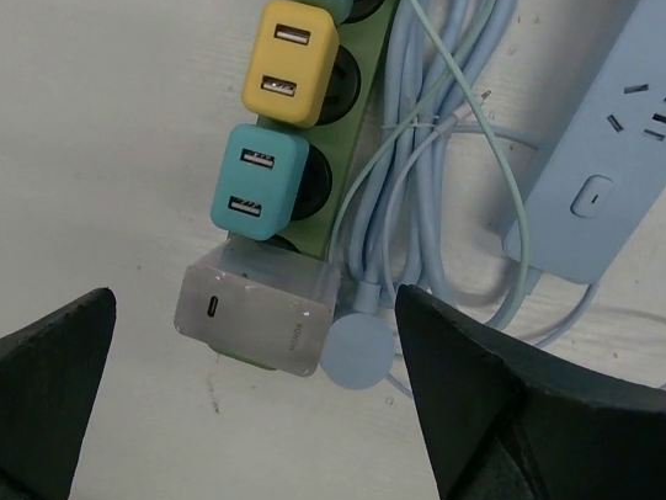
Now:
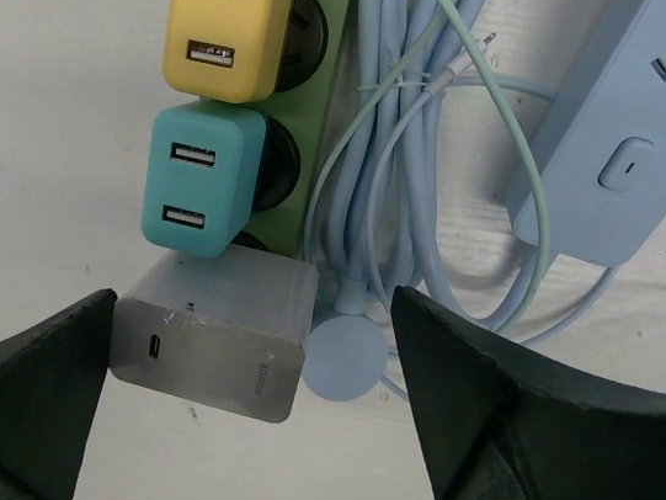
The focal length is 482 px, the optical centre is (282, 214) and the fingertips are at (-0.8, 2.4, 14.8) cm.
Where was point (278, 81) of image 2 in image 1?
[321, 115]
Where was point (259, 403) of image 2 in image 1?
[291, 359]
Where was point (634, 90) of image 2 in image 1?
[597, 138]
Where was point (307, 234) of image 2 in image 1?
[333, 241]
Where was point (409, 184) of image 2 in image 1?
[419, 203]
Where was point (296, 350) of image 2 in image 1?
[325, 313]
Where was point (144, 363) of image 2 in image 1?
[203, 320]
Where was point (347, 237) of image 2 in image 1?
[366, 246]
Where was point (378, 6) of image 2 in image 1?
[401, 64]
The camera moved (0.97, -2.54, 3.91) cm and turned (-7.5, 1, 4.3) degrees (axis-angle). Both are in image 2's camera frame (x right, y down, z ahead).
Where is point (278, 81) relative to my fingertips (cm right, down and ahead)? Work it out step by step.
In image 1: (321, 115)
Lens distortion: small
Without the rotation = (321, 115) rotated by (7.5, -1, -4.3) degrees = (304, 45)
Disparity in y = 45 − 81 = -36 px
Pixels from centre = 45 − 214 = -169 px
Depth = (focal length × move down − pixels from centre × move ahead) ÷ disparity = (482 × (-2.54) − (-169) × 3.91) ÷ (-36) = (-1224.28 − (-660.79)) ÷ (-36) = -563.49 ÷ (-36) = 15.7 cm
Right of the camera = (x − centre x) × depth ÷ focal length = (278 − 282) × 15.7 ÷ 482 = -0.1 cm
Down from the camera = (y − centre y) × depth ÷ focal length = (81 − 214) × 15.7 ÷ 482 = -4.3 cm
Offset = (right, down, depth) − fingertips = (-0.1, -4.3, 15.7) − (-0.8, 2.4, 14.8) = (0.7, -6.7, 0.9) cm
Between the fingers? no
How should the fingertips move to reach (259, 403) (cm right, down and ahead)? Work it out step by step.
In image 1: (291, 359)
Lens distortion: small
Without the rotation = (291, 359) rotated by (7.5, -1, -4.3) degrees = (291, 292)
Disparity in y = 292 − 403 = -111 px
Pixels from centre = 292 − 214 = 78 px
Depth = (focal length × move down − pixels from centre × move ahead) ÷ disparity = (482 × (-2.54) − 78 × 3.91) ÷ (-111) = (-1224.28 − 304.98) ÷ (-111) = -1529.26 ÷ (-111) = 13.8 cm
Right of the camera = (x − centre x) × depth ÷ focal length = (259 − 282) × 13.8 ÷ 482 = -0.7 cm
Down from the camera = (y − centre y) × depth ÷ focal length = (403 − 214) × 13.8 ÷ 482 = 5.4 cm
Offset = (right, down, depth) − fingertips = (-0.7, 5.4, 13.8) − (-0.8, 2.4, 14.8) = (0.1, 3.0, -1.0) cm
Between the fingers? maybe
